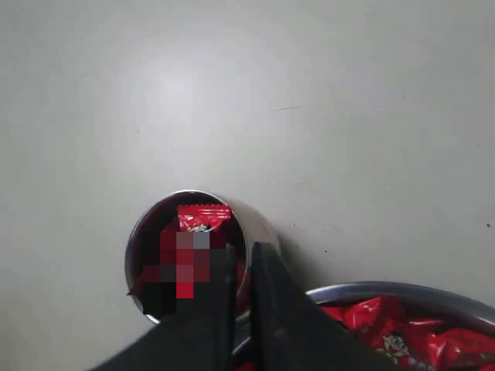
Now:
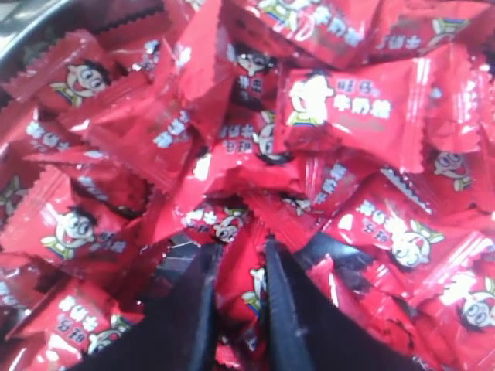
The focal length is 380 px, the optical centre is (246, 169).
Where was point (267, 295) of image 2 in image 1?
on the gripper
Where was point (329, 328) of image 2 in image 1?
on the gripper
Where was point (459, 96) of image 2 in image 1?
out of view
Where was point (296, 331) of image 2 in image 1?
on the gripper
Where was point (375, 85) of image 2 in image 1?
out of view
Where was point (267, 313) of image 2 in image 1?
on the gripper
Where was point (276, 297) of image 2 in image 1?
on the gripper
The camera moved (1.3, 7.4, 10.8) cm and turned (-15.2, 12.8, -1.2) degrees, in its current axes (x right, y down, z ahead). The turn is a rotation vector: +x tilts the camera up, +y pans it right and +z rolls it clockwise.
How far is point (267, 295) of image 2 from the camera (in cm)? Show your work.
Match in image 1: it moves with the camera, so can't triangulate
Estimated depth ≈ 10.5 cm
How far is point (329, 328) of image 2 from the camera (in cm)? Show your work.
Match in image 1: it moves with the camera, so can't triangulate
Estimated depth ≈ 7.2 cm
